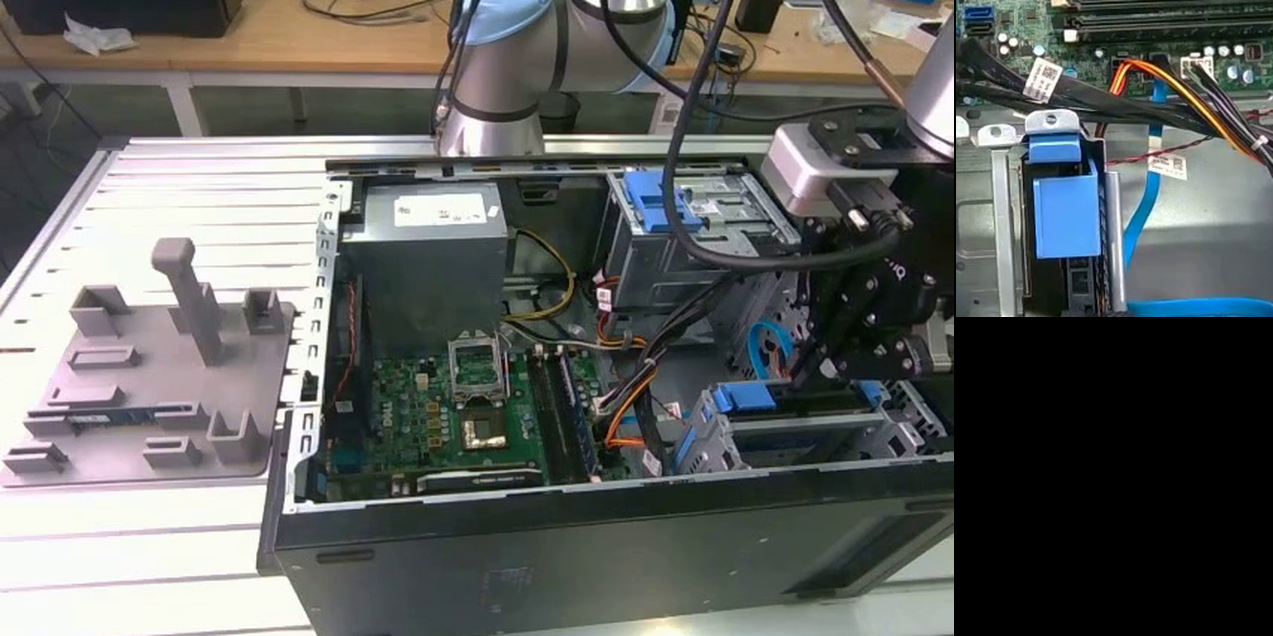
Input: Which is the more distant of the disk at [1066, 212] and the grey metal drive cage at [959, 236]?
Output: grey metal drive cage
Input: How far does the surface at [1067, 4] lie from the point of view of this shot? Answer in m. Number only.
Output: 0.282
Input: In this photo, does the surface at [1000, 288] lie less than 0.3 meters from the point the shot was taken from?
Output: Yes.
